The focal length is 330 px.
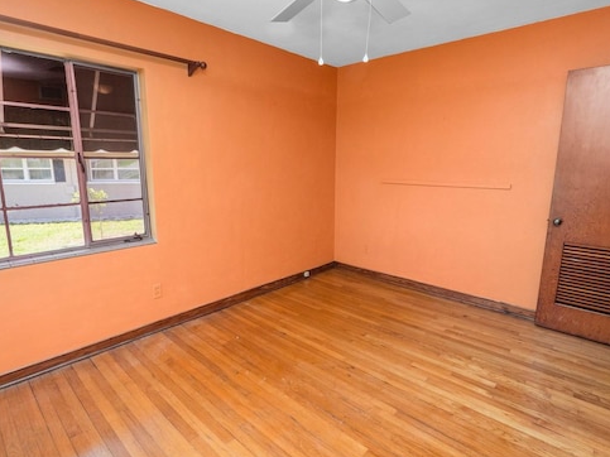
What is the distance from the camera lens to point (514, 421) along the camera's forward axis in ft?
6.21

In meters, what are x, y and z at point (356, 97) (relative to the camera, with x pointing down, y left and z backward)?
(-1.57, -0.62, -4.01)

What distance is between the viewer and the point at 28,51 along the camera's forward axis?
2083mm

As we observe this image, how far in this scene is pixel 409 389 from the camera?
84.6 inches

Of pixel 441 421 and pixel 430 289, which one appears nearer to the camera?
pixel 441 421

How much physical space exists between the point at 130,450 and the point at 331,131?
12.0 ft

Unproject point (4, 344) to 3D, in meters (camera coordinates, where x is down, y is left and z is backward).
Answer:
(0.73, 1.92, -2.10)

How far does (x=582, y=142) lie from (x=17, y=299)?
4.18 metres

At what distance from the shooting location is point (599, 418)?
1912 millimetres

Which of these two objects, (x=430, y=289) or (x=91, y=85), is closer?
(x=91, y=85)

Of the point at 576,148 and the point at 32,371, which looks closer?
the point at 32,371

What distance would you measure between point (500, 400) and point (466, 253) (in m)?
1.62

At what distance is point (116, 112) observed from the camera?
2.52 metres

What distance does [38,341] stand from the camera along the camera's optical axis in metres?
2.23

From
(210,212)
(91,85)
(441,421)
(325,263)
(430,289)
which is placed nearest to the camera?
(441,421)

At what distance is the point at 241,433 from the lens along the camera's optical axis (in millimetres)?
1799

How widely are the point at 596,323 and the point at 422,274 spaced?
1478mm

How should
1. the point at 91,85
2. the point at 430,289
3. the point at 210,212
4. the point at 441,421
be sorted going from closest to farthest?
the point at 441,421 → the point at 91,85 → the point at 210,212 → the point at 430,289

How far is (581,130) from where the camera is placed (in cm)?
259

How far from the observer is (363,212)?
164 inches

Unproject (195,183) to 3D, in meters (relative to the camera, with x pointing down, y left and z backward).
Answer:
(-0.40, 0.97, -2.93)

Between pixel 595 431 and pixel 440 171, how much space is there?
2.36m

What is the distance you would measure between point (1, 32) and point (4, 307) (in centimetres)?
167
